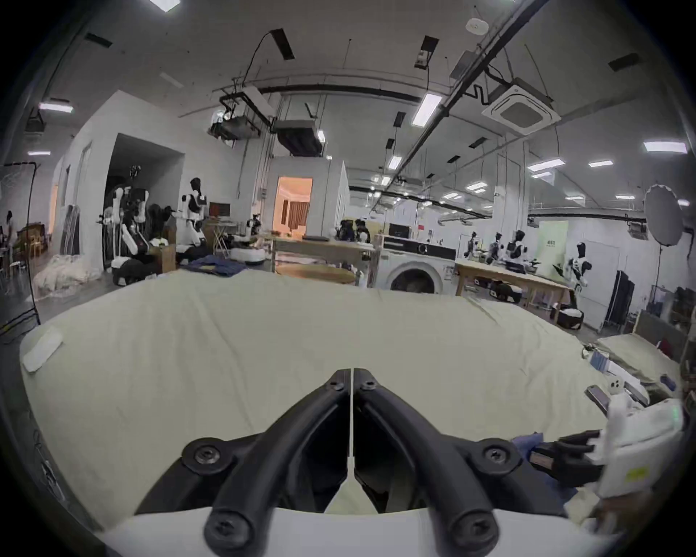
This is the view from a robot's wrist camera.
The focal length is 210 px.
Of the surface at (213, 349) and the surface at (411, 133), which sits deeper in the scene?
the surface at (411, 133)
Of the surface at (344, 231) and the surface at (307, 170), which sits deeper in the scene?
the surface at (307, 170)
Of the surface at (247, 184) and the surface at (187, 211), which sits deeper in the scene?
the surface at (247, 184)
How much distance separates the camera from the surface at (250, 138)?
About 4.74 metres from the camera.
